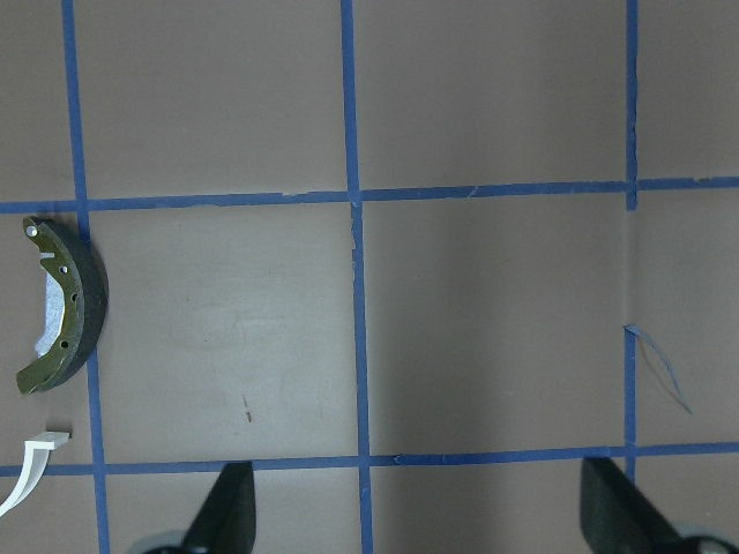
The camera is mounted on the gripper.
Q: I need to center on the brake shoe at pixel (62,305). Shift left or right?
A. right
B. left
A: B.
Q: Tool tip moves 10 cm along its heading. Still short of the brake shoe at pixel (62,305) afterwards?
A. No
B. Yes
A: B.
